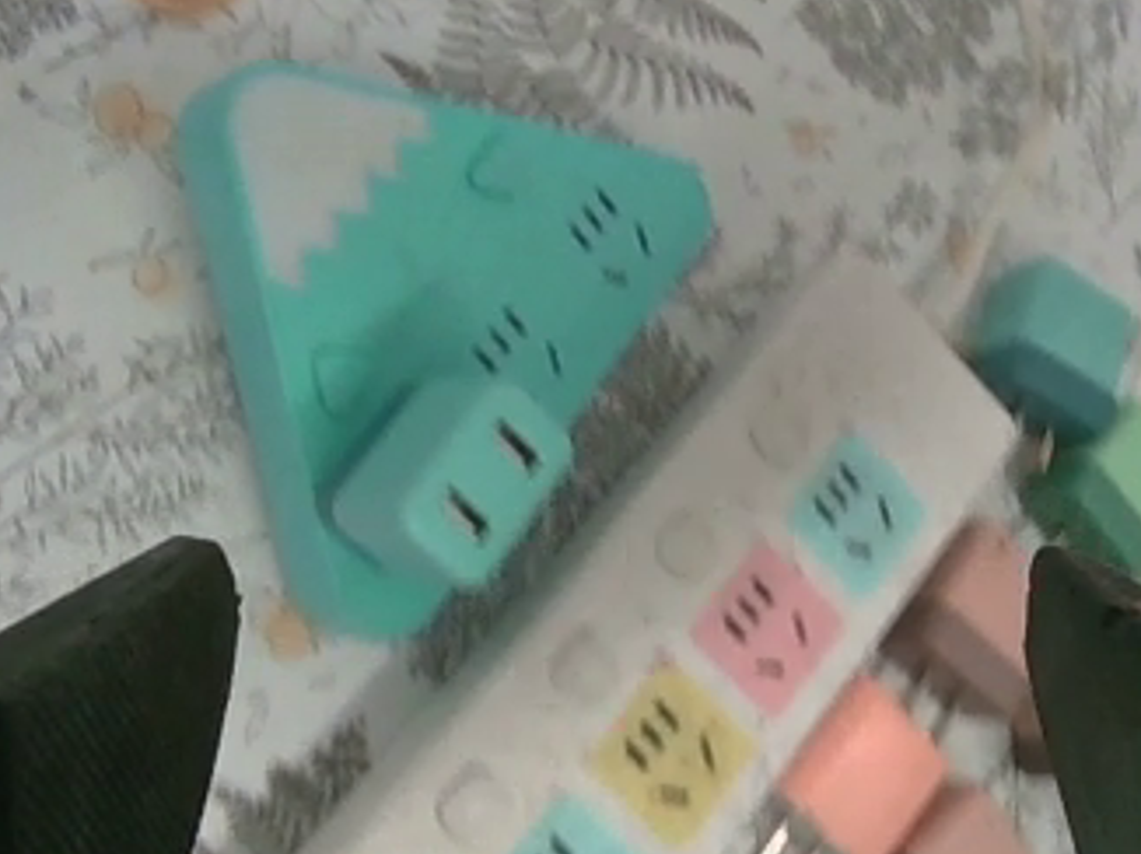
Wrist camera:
Input: Reading the photo row by row from the top, which of the small teal cube located at (x=460, y=481) or the teal triangular socket would you reach first?
A: the teal triangular socket
B: the small teal cube
Output: A
Input: Suppose the image is a map with north at the top. Is the teal triangular socket north of the small teal cube located at (x=460, y=481)?
A: yes
B: no
Output: A
